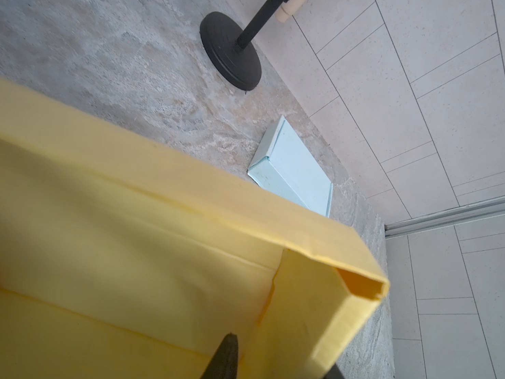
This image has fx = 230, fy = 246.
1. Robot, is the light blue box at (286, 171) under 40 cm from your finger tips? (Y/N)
Y
